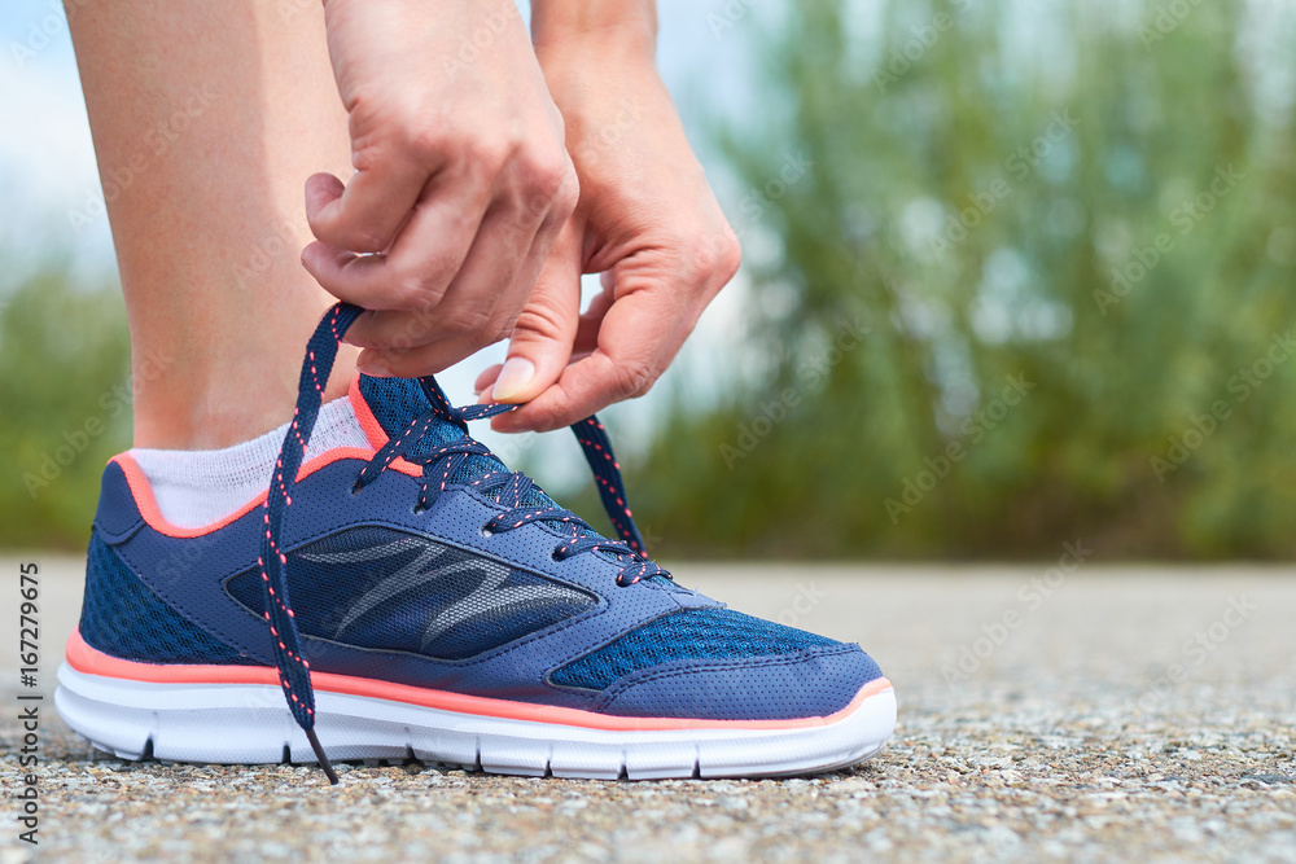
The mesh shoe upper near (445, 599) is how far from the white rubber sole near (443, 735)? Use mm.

42

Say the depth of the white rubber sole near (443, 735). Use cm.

49.8

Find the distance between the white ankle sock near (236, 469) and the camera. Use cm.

52.7

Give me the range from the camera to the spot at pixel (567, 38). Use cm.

57.8

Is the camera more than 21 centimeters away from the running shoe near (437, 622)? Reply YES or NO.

YES

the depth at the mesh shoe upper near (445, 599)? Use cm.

50.2

